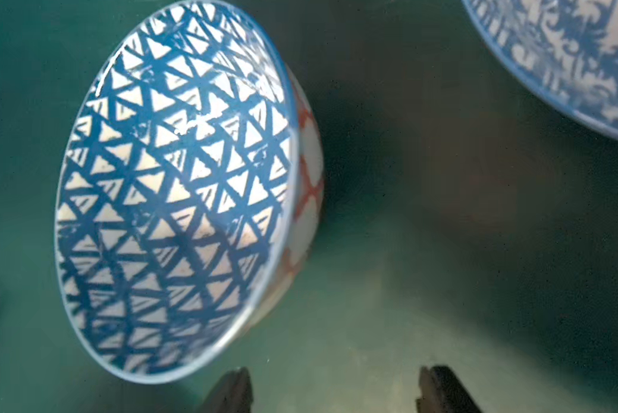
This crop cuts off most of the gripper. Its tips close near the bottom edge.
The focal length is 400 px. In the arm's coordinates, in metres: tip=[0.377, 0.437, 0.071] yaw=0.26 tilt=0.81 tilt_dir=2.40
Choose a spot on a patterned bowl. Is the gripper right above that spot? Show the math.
Patterned bowl: at (190, 191)
Going straight down, the gripper lands at: (416, 358)
Gap right in the image ≈ -0.087 m
Gap up in the image ≈ 0.057 m
Image right, in the arm's axes = (cos(yaw), sin(yaw)) = (cos(0.26), sin(0.26)) = (0.966, 0.257)
Image up, in the arm's axes = (-sin(yaw), cos(yaw)) = (-0.257, 0.966)
Move = gap right × image right + gap up × image up = -0.087 × (0.966, 0.257) + 0.057 × (-0.257, 0.966) = (-0.099, 0.033) m
New position = tip + move = (0.377, 0.437) + (-0.099, 0.033) = (0.278, 0.470) m
Length of the move = √((-0.099)² + 0.033²) = 0.104 m
Lined up (within 0.02 m)? 0.104 ≥ 0.02, so no
